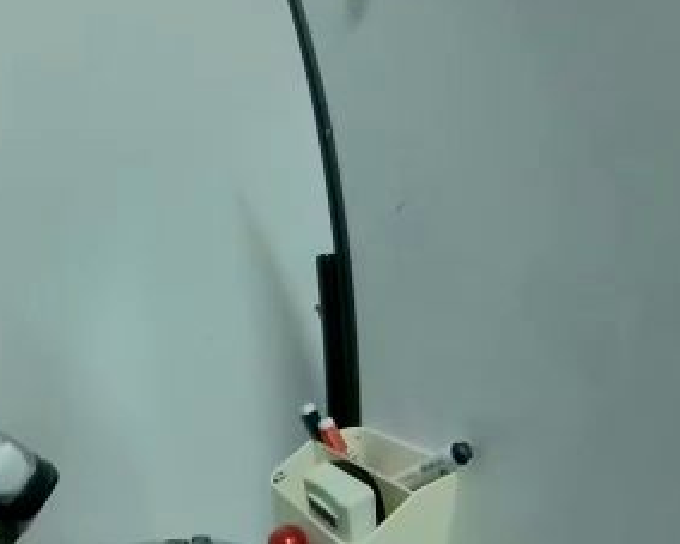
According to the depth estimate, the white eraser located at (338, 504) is 19.2 centimetres from the camera.
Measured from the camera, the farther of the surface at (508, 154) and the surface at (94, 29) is the surface at (94, 29).
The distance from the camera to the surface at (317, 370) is 90.3 centimetres.
